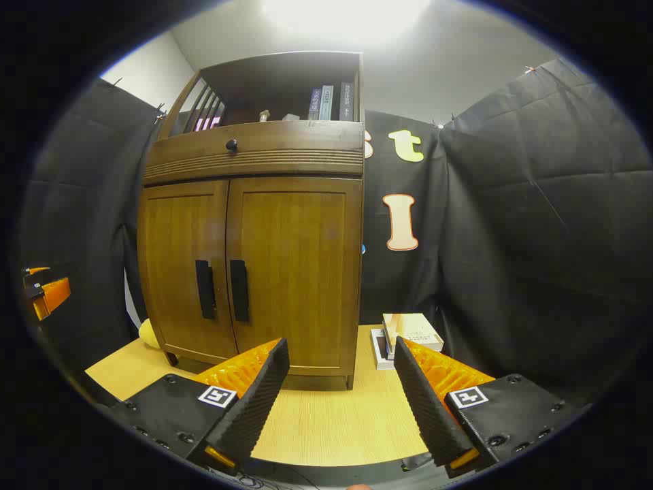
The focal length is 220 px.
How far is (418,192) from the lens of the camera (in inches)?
39.17

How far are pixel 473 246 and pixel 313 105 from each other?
849 millimetres

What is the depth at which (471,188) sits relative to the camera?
2.542ft

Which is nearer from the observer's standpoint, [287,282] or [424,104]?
[287,282]

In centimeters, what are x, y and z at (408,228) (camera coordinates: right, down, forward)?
(39.4, -9.3, 99.3)

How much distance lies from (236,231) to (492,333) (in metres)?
0.904

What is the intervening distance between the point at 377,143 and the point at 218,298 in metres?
1.079

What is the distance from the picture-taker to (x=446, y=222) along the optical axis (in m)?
0.953

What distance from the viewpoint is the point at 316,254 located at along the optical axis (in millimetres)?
417

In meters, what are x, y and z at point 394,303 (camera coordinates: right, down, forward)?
(0.337, 0.336, 1.018)

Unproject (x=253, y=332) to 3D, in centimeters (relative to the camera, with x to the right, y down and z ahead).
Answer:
(-16.8, 22.0, 43.3)

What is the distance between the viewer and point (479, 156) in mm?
703

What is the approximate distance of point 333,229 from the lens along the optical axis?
41.3cm

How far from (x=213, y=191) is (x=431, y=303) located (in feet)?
3.509

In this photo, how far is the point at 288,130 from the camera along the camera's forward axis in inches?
15.83

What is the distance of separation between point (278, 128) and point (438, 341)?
2.510ft

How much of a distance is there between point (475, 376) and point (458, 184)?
105.8cm

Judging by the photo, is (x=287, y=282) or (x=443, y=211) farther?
(x=443, y=211)

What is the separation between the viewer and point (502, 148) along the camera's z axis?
1.840ft

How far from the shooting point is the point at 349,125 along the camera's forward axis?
1.312 ft

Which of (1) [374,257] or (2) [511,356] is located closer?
(2) [511,356]
